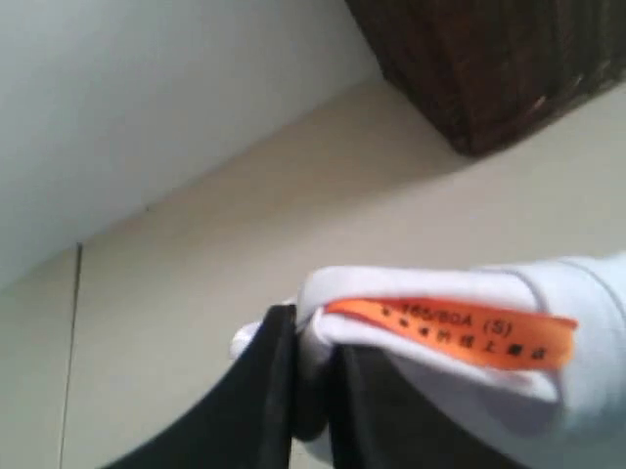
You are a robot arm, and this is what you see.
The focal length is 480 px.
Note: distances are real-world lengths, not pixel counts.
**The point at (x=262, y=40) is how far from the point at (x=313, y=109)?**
11.1 cm

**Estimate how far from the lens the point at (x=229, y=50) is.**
59.0 cm

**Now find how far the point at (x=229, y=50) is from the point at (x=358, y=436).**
58.1 cm

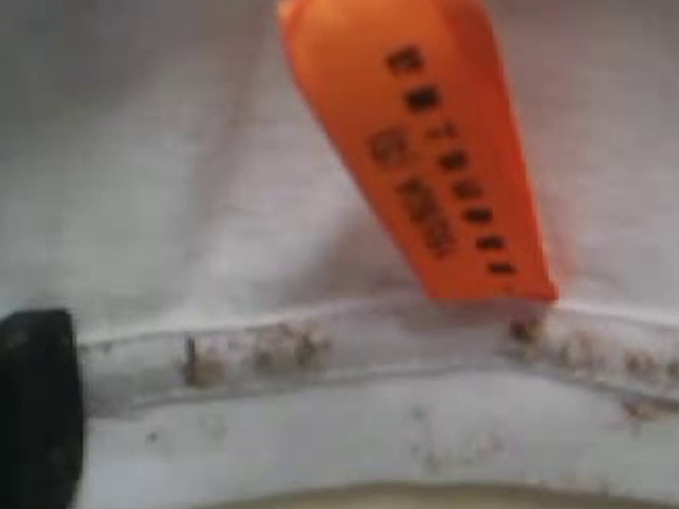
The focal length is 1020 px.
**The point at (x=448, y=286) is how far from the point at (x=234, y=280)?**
2.5 cm

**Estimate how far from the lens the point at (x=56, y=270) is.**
12.0 cm

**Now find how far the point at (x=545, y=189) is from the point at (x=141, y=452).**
5.6 cm

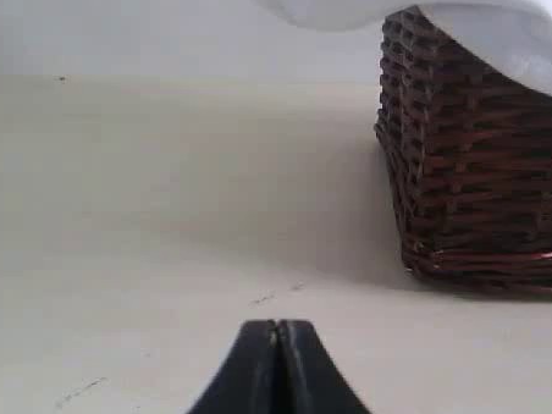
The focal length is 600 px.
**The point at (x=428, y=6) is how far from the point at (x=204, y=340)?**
21.8 cm

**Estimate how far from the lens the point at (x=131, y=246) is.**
42.7 cm

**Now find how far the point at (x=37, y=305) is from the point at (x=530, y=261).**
30.4 cm

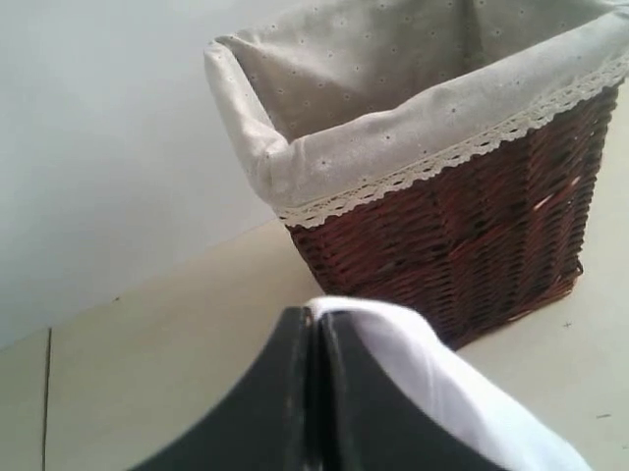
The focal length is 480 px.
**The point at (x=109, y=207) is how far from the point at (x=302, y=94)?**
35.9 cm

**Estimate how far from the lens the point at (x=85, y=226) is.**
71.3 cm

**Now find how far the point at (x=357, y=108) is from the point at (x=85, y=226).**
43.8 cm

